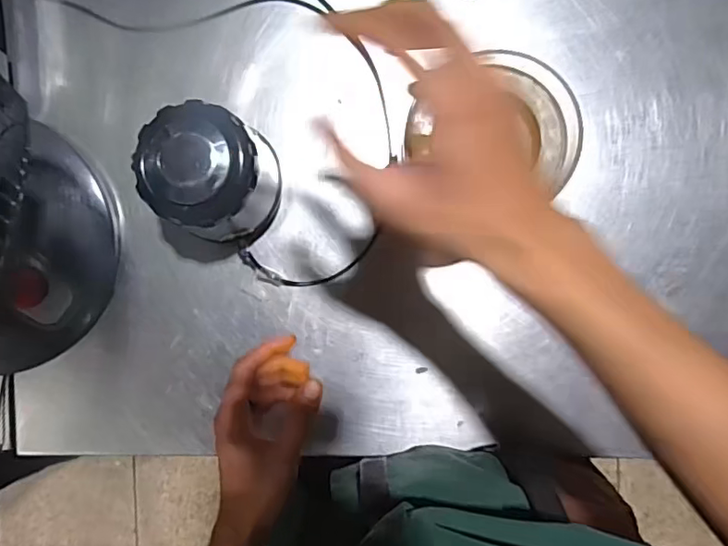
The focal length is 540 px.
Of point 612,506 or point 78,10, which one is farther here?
point 78,10

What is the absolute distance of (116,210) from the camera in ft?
1.746

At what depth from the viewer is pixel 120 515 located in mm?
1395

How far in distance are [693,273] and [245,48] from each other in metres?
0.478

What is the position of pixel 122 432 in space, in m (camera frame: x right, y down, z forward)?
(-0.259, 0.171, 0.549)

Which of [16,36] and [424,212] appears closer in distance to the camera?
[424,212]

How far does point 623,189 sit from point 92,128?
528 millimetres

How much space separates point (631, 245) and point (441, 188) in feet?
1.112

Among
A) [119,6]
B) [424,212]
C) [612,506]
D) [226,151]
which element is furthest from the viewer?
[119,6]

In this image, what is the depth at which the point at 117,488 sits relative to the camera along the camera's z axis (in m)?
1.395

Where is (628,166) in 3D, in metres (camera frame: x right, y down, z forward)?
(0.241, -0.100, 0.550)

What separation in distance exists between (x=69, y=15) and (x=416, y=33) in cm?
44.8

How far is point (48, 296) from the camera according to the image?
20.10 inches

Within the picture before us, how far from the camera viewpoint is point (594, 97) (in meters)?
0.545

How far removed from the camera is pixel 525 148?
280 mm

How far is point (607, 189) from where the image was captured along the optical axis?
0.547 metres

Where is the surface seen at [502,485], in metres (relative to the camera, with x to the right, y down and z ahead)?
(0.102, 0.164, 0.441)

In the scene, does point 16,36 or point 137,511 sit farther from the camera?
point 137,511

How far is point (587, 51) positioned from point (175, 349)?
495mm

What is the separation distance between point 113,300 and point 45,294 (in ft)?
0.216

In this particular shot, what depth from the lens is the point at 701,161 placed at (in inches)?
21.73

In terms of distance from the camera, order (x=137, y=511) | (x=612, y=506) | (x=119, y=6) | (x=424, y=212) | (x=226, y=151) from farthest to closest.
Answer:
(x=137, y=511), (x=119, y=6), (x=612, y=506), (x=226, y=151), (x=424, y=212)

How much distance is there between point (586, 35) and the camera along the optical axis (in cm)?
54.6
